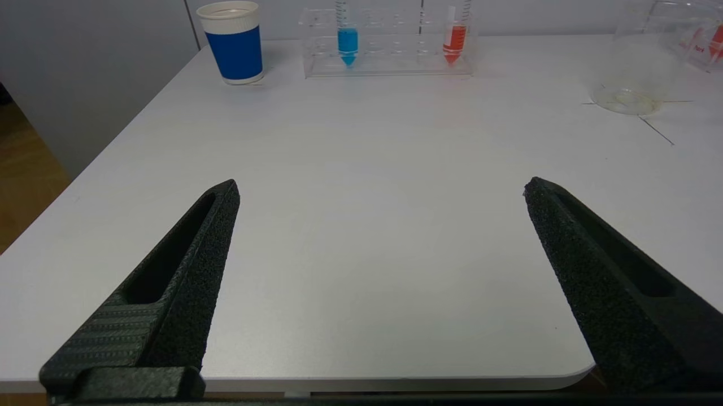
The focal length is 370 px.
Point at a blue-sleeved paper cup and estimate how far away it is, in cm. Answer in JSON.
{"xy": [229, 17], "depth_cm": 43.8}
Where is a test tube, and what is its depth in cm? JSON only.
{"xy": [347, 34], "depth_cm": 50.3}
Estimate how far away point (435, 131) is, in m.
0.401
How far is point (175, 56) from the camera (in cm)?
74.1
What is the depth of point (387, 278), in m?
0.255
